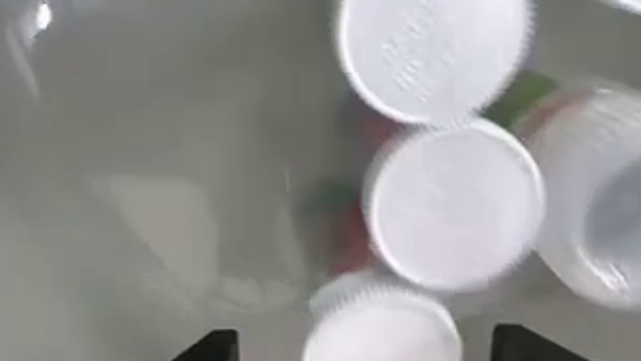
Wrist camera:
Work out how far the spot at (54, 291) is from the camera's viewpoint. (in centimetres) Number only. 16.5
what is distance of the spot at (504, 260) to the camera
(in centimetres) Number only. 11.3
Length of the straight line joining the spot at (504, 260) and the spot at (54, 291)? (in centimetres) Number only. 10.8
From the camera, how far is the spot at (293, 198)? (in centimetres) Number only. 16.9
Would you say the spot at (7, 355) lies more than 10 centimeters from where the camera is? yes
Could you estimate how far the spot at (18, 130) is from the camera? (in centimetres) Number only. 15.7
